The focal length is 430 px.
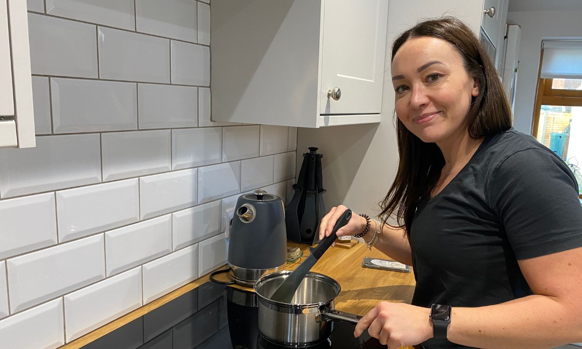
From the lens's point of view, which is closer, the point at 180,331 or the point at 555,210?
the point at 555,210

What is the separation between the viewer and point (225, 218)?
1388 mm

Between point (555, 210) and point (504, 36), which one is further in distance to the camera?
point (504, 36)

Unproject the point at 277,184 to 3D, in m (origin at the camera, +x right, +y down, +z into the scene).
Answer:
(-0.05, 0.04, 1.71)

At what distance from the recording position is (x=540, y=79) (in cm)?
352

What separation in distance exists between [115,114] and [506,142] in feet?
2.83

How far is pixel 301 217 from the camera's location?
1.67 meters

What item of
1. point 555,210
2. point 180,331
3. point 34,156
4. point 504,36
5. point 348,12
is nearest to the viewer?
point 555,210

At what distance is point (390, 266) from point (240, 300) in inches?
21.4

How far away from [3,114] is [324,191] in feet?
4.37

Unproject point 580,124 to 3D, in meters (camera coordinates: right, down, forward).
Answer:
(2.46, -0.42, 3.63)

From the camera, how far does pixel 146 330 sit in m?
1.04

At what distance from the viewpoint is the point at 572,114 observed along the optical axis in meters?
3.60

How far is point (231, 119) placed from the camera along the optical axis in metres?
1.28

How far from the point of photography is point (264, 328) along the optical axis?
1.01 meters

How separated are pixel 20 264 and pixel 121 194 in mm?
265

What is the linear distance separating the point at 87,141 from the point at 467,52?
0.85 meters

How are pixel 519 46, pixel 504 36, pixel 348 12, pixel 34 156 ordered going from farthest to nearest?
pixel 519 46
pixel 504 36
pixel 348 12
pixel 34 156

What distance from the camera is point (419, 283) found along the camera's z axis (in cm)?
103

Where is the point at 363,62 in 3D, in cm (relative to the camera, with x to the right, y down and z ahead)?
(24, -37, 142)

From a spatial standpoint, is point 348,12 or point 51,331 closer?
point 51,331

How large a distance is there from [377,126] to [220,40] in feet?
2.32

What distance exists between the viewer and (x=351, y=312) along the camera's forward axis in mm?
1147
